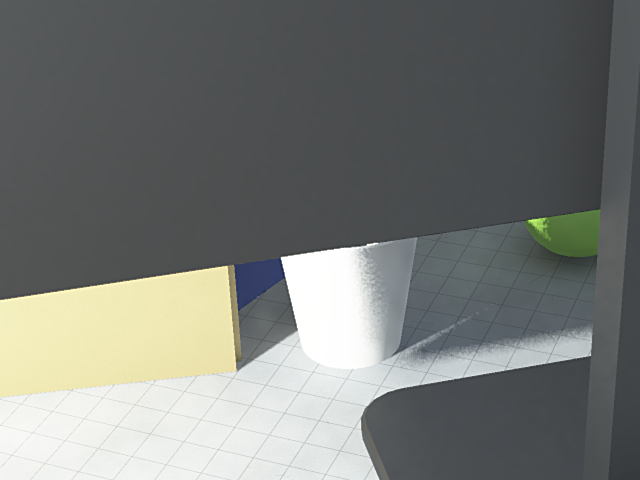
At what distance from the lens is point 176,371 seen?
721 mm

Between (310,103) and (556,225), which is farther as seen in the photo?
(556,225)

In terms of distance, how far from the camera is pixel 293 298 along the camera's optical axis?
0.719 meters

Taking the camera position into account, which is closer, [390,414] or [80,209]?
[80,209]

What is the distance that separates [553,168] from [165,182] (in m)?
0.148

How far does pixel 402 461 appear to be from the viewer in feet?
2.112

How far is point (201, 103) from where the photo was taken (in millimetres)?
501

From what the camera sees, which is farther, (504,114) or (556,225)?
(556,225)

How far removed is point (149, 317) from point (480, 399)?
6.51 inches

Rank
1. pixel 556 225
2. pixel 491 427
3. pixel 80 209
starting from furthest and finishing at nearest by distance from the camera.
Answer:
pixel 556 225, pixel 491 427, pixel 80 209

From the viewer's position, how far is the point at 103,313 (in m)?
0.699

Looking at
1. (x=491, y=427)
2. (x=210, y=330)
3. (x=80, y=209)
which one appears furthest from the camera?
(x=210, y=330)

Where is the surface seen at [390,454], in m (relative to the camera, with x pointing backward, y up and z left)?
(-0.648, -0.097, -0.032)

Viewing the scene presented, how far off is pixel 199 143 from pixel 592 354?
19.3 cm

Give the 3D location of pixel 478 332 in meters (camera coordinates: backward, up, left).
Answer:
(-0.748, -0.048, -0.082)

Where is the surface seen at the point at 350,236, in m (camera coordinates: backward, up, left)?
(-0.541, 0.001, -0.011)

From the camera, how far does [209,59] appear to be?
0.493m

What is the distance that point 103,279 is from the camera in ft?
1.725

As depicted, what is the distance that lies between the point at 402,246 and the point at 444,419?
0.085 meters

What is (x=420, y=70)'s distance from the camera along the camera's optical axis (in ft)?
1.685

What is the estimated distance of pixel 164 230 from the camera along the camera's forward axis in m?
0.522

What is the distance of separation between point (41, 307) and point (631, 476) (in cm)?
28.8

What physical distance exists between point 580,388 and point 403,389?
0.084 meters
